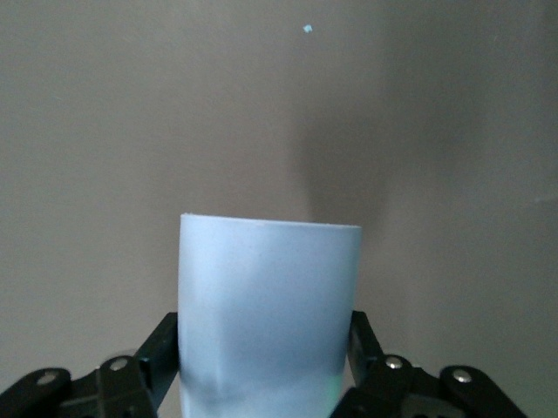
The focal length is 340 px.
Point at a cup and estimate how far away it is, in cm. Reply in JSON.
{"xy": [266, 286], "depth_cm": 11.7}
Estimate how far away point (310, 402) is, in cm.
12.8
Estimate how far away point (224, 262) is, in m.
0.117
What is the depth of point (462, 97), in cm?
29.8
